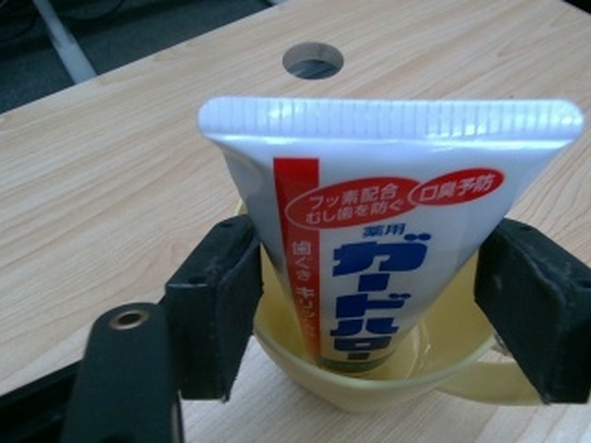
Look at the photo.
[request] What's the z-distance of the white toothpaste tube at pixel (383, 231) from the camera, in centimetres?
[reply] Approximately 6.5 cm.
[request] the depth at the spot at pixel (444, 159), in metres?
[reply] Approximately 0.061 m.
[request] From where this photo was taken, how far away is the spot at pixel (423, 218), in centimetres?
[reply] Approximately 6.1 cm.
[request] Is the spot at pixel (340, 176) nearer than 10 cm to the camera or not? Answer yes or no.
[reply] Yes.
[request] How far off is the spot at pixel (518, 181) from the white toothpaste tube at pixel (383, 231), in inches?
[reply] Approximately 0.8 in.
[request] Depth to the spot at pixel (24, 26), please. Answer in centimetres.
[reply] Approximately 148.4 cm.
